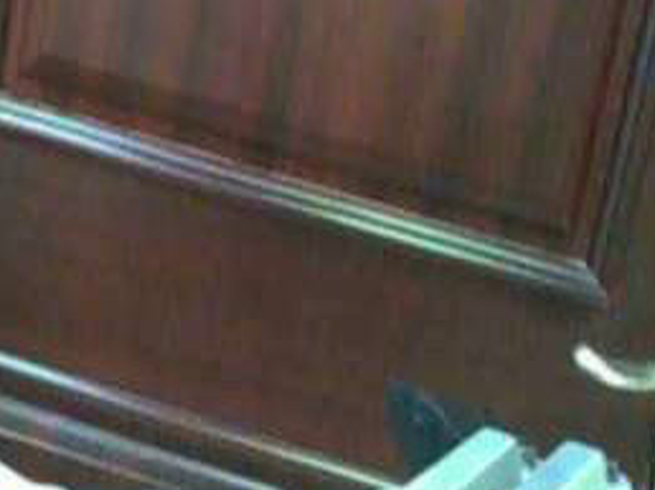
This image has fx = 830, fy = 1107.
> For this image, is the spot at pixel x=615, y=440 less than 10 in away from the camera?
No.
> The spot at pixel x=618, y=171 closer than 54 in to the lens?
Yes.
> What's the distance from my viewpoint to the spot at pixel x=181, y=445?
Roughly 23.2 in.
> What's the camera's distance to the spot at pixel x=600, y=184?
Roughly 23.0 in.
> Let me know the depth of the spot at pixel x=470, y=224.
Roughly 22.9 in.
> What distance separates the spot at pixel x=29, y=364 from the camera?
Roughly 22.4 in.
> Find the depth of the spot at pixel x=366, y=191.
Roughly 22.5 in.
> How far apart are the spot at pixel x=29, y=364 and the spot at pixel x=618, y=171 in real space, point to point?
Roughly 16.1 in.
